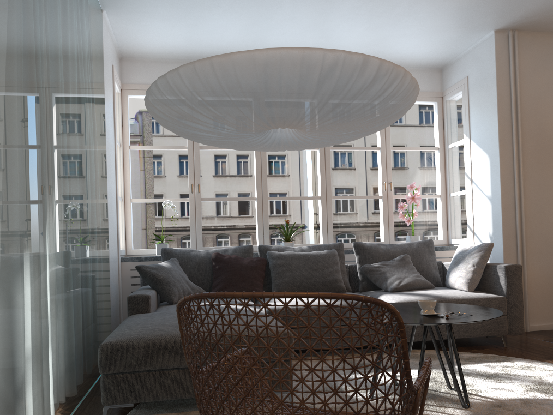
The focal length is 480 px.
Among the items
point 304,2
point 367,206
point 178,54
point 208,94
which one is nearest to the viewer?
point 208,94

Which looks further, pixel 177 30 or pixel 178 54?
pixel 178 54

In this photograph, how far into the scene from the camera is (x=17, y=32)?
6.38 feet

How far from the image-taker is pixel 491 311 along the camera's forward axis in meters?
2.46

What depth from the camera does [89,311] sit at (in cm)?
300

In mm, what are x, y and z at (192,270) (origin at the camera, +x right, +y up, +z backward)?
(-723, -542, -4136)

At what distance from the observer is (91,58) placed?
3.44m

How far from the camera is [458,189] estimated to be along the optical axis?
2990cm

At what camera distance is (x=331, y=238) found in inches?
201

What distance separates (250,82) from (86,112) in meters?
1.58

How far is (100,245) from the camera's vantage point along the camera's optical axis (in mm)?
3443

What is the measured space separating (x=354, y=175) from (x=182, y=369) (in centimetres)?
5370

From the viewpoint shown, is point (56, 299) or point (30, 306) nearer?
point (30, 306)

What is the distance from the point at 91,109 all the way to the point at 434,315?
2585 millimetres

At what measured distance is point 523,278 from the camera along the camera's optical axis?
442 cm

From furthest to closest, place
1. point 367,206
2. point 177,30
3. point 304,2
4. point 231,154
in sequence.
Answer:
1. point 231,154
2. point 367,206
3. point 177,30
4. point 304,2

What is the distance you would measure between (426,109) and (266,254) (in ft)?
174

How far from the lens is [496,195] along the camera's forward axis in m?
4.53

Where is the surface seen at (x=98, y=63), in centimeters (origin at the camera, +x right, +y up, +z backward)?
(-134, 108, -373)

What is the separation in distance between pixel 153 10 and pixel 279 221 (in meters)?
55.0

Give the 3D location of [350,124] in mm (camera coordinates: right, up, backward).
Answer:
(378, 425, -2506)

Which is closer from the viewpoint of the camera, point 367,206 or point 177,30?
point 177,30

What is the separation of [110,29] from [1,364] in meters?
3.43
